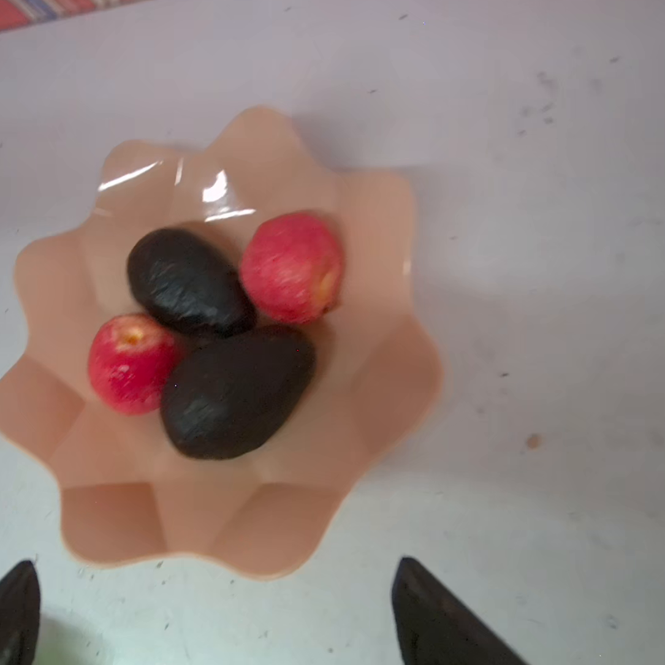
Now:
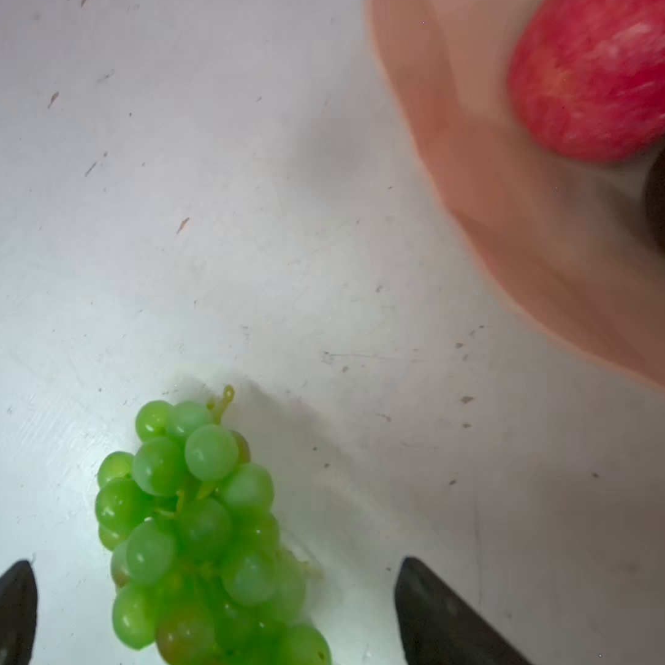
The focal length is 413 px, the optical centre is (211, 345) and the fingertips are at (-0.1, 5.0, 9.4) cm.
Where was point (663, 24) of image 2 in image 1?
[115, 372]
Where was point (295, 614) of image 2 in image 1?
out of view
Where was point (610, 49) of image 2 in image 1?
[108, 383]
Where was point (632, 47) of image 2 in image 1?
[114, 381]
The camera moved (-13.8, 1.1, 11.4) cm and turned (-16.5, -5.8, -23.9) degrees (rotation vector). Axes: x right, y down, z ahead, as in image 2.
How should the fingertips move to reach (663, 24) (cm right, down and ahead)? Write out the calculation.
Same point in image 1: (115, 372)
Lens distortion: small
With the camera's turn undone = (115, 372) rotated by (16.5, 5.8, 23.9) degrees = (177, 222)
Disparity in x = 177 - 663 = -486 px
Pixels from centre = 177 - 211 = -34 px
Depth = (focal length · move right - pixels from centre · move ahead) / disparity = (413 · (-13.8) - (-34) · 11.4) / (-486) = (-5699.4 - (-387.6)) / (-486) = -5311.8 / (-486) = 10.9 cm
Right of the camera ≈ 12.0 cm
Down from the camera ≈ -7.9 cm
From the fingertips = (right, down, depth) - fingertips = (12.0, -7.9, 10.9) - (-0.1, 5.0, 9.4) = (12.1, -12.9, 1.5) cm
Would the fingertips close on that exact spot? no
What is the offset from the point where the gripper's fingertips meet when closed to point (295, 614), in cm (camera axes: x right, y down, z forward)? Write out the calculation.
Same point in image 1: out of view, so can't triangulate
Estimated depth ≈ 13.7 cm
Right of the camera ≈ 2.8 cm
Down from the camera ≈ 8.4 cm
From the fingertips = (right, down, depth) - fingertips = (2.8, 8.4, 13.7) - (-0.1, 5.0, 9.4) = (2.9, 3.4, 4.3) cm
Would the fingertips close on that exact spot? no
